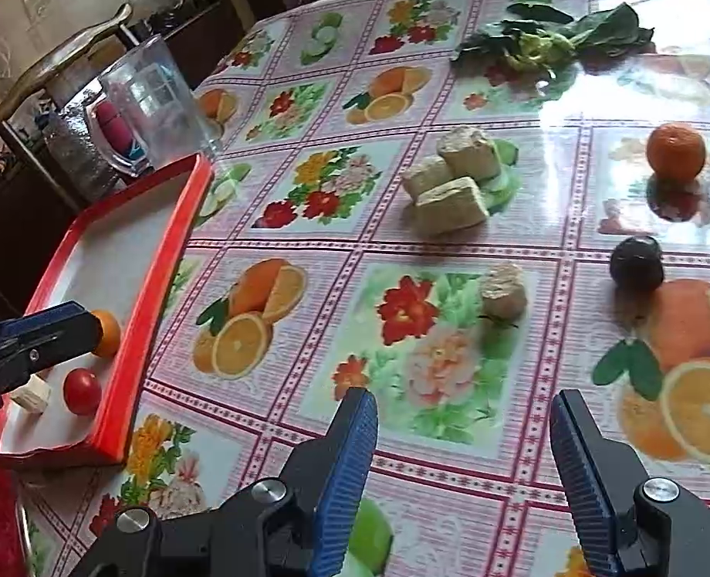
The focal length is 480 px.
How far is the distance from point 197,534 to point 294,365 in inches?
6.86

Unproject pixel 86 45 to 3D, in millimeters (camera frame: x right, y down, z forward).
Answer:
(-593, -481, 783)

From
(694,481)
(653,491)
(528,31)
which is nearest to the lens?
(653,491)

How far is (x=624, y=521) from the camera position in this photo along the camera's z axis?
63 mm

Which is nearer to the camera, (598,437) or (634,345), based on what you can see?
(598,437)

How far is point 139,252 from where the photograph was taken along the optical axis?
415 millimetres

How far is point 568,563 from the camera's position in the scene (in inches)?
5.33

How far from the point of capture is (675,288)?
7.14 inches

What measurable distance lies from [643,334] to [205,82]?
58.0cm

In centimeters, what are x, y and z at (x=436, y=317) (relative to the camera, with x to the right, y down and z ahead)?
(4.0, 1.5, 23.1)

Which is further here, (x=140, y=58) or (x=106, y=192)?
(x=106, y=192)

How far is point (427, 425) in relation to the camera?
0.196 m

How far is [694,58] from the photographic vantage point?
26.8cm

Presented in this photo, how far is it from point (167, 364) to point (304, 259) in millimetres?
116

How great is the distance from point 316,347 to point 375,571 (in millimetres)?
121

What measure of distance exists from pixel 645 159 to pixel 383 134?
202 mm

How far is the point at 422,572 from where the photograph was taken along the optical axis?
156mm

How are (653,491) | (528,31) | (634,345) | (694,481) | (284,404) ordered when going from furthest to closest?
1. (528,31)
2. (284,404)
3. (634,345)
4. (694,481)
5. (653,491)

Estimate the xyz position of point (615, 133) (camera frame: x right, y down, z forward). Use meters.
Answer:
(0.165, -0.102, 0.262)

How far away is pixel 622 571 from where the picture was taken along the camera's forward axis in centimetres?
5.6

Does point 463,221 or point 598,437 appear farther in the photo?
point 463,221

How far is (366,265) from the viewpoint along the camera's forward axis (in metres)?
0.276

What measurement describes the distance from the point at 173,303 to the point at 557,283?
0.266 meters
